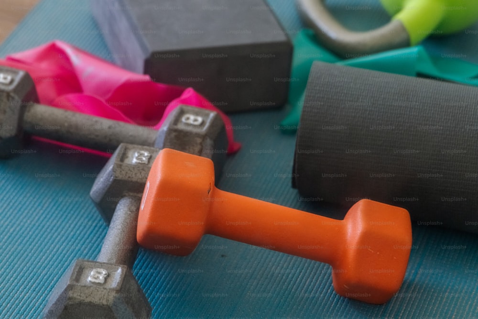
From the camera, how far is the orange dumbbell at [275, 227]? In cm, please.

The z-distance from the camera to the orange dumbbell at [275, 227] is 59.4 centimetres.

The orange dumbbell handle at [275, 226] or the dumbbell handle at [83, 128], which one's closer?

From the camera's viewpoint, the closer of the dumbbell handle at [83, 128] and the orange dumbbell handle at [275, 226] is the orange dumbbell handle.

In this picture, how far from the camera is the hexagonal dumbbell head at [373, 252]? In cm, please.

The distance from the camera to the hexagonal dumbbell head at [373, 252] is 58.5 centimetres.

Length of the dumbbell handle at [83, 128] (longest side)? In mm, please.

In real life, the dumbbell handle at [83, 128] is about 108 millimetres long.

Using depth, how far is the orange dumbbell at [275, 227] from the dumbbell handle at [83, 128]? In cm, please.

From the orange dumbbell at [275, 227] to the dumbbell handle at [83, 128] it is 19.1 centimetres.

